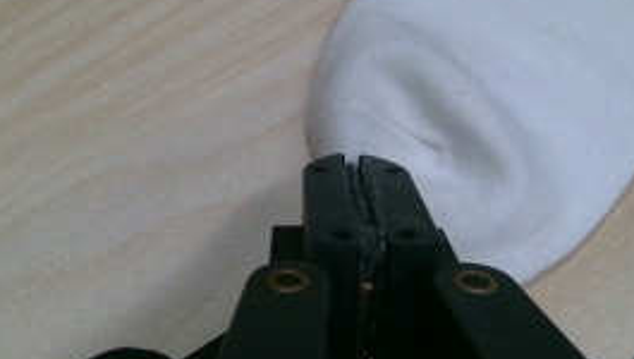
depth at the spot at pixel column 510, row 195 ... 11.1 cm.
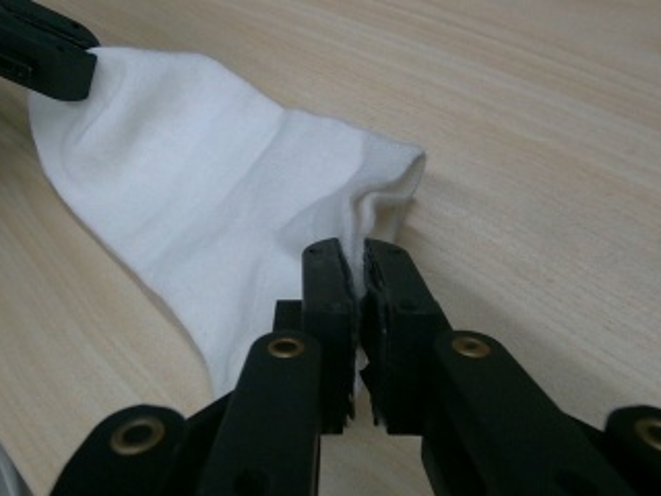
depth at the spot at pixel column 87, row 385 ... 15.0 cm.
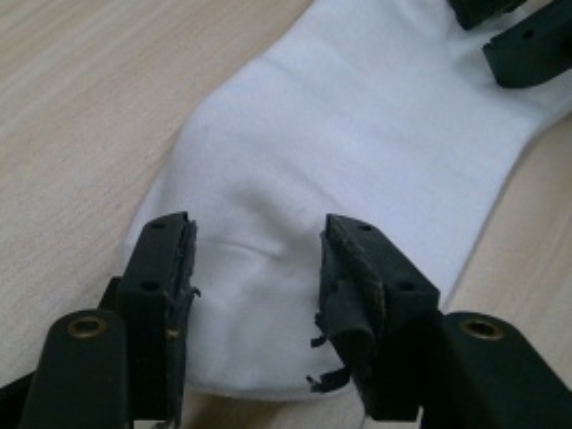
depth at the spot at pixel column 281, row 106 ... 13.6 cm.
